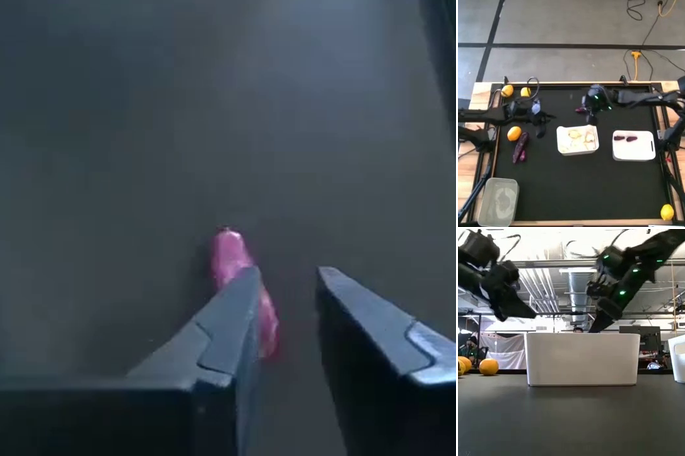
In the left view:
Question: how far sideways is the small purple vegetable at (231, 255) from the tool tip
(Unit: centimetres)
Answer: It comes to 2.3 cm left.

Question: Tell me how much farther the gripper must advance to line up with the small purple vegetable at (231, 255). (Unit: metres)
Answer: 0.086 m along the approach axis.

